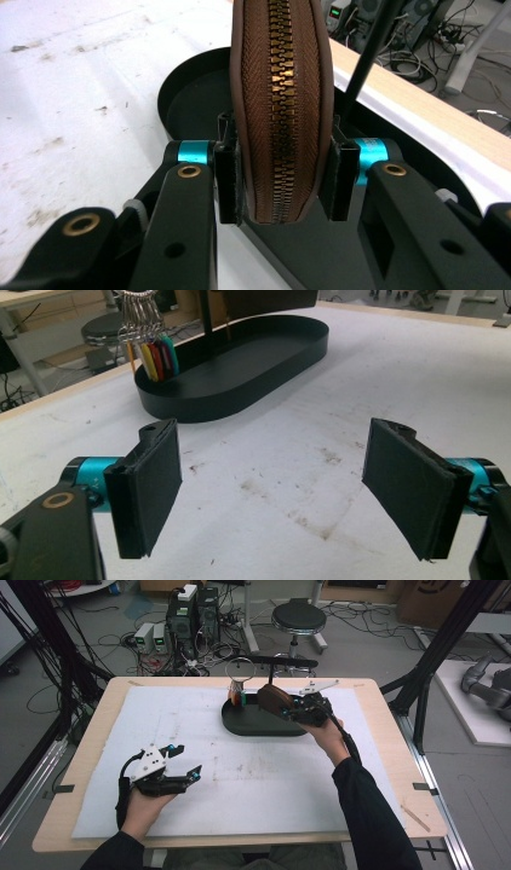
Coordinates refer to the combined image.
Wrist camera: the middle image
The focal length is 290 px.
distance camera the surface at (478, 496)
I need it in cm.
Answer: 7.7 cm
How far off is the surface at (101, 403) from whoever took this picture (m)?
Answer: 0.342 m
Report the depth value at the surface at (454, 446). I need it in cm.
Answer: 24.4 cm
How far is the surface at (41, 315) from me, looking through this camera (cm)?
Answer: 143.3 cm
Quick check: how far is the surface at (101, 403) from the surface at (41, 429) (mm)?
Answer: 69 mm
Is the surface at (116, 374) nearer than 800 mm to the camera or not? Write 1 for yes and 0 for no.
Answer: 1
